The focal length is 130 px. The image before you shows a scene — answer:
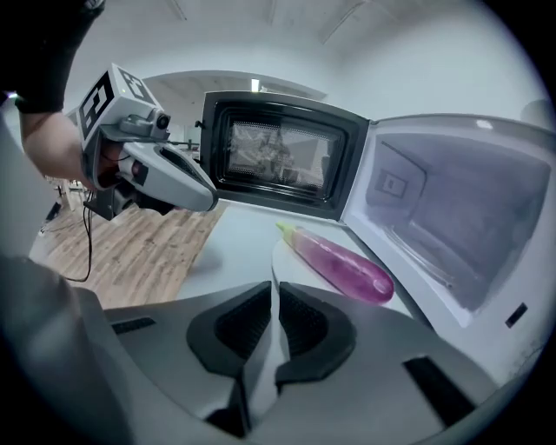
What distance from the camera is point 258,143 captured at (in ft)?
0.83

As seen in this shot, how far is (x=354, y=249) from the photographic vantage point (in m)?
0.23

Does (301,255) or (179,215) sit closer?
(301,255)

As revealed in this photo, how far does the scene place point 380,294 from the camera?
0.337 feet

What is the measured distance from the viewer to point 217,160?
10.46 inches

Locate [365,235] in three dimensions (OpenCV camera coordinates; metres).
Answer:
(0.173, 0.029, 0.228)

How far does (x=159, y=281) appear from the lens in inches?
31.16

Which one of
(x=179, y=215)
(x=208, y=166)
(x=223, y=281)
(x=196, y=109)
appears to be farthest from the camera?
(x=196, y=109)

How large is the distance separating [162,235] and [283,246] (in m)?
1.71

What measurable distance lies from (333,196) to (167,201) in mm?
292

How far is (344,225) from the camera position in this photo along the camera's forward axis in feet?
0.99

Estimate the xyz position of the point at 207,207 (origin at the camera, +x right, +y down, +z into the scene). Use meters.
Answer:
(-0.067, -0.012, 0.119)

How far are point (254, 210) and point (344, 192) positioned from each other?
0.21 metres

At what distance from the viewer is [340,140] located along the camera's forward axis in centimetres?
23.2

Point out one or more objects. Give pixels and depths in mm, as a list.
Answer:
- eggplant [342, 263]: 132 mm

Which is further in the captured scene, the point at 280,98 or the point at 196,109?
the point at 196,109

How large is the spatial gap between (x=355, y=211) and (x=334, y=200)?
0.186 ft

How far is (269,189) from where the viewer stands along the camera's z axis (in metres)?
0.29
